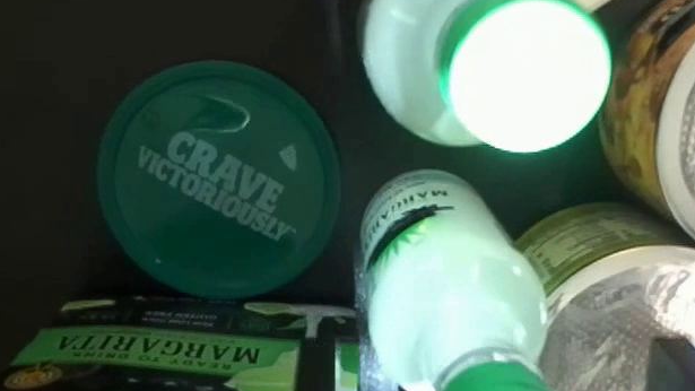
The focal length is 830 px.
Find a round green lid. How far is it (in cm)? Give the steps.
Position in the image: (218, 174)
Opposite edges: (97, 179), (338, 179)
Size in pixels = 338 − 97 = 241 px
Actual size ≈ 8.7 cm
Depth = focal length × actual size / size in pixels = 830 × 8.7 / 241 = 30.0 cm
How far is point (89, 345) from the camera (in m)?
0.266
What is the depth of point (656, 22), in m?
0.272
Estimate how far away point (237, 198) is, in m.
0.304
